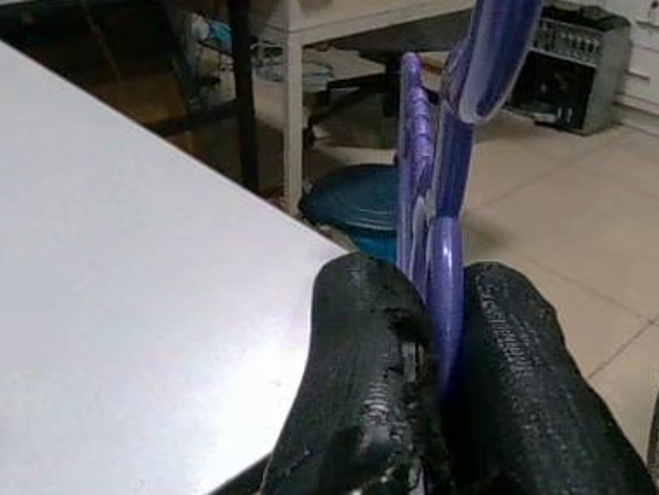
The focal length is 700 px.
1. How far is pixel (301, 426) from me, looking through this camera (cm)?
6.5 cm
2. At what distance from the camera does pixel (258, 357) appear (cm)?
31.6 cm
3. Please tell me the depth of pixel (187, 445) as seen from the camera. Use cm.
27.5 cm
